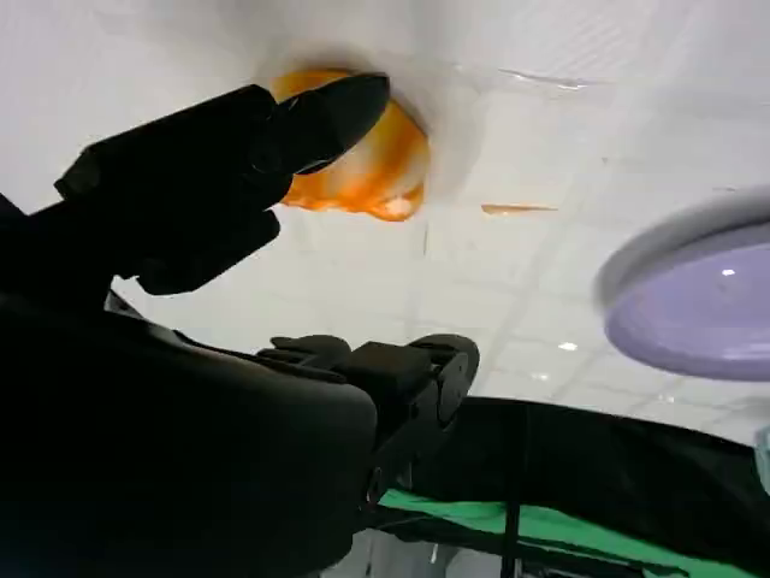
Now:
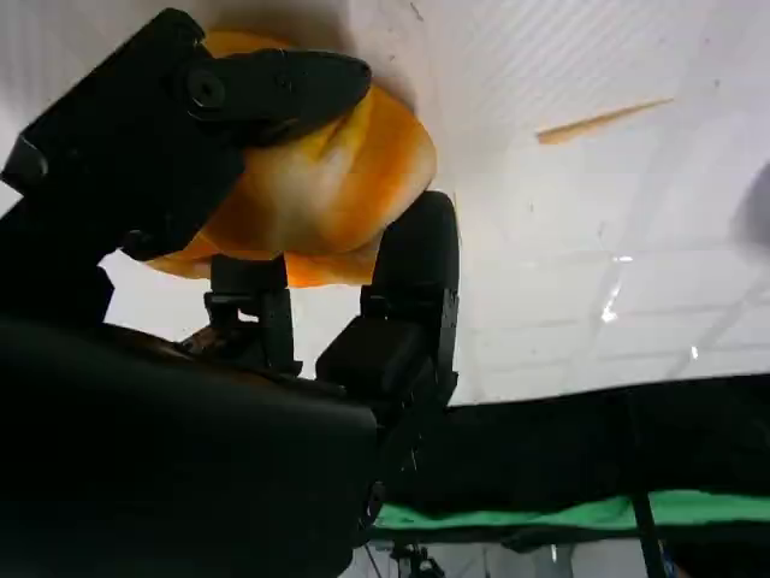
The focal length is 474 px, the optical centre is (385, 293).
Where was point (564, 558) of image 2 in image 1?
[442, 563]
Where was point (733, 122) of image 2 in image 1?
[588, 231]
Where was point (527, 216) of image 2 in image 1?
[469, 250]
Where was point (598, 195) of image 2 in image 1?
[513, 250]
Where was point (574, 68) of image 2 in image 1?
[507, 178]
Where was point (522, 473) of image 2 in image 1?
[427, 464]
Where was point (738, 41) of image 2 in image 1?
[588, 192]
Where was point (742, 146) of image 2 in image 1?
[594, 246]
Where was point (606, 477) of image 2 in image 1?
[494, 484]
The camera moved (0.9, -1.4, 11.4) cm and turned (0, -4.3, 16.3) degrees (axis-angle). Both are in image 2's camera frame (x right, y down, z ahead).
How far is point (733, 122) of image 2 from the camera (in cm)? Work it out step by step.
Same point in image 1: (588, 231)
Lens distortion: small
Without the rotation = (588, 231) rotated by (0, 4.3, -16.3) degrees = (604, 167)
Shift in x = 604 - 733 = -129 px
Pixels from centre = 604 - 385 = 219 px
Depth = (focal length × move right - pixels from centre × move ahead) / shift = (474 × 0.9 - 219 × 11.4) / (-129) = (426.6 - 2496.6) / (-129) = -2070 / (-129) = 16.0 cm
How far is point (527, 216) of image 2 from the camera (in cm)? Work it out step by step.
Same point in image 1: (469, 250)
Lens distortion: small
Without the rotation = (469, 250) rotated by (0, 4.3, -16.3) degrees = (490, 222)
Shift in x = 490 - 527 = -37 px
Pixels from centre = 490 - 385 = 105 px
Depth = (focal length × move right - pixels from centre × move ahead) / shift = (474 × 0.9 - 105 × 11.4) / (-37) = (426.6 - 1197) / (-37) = -770.4 / (-37) = 20.8 cm
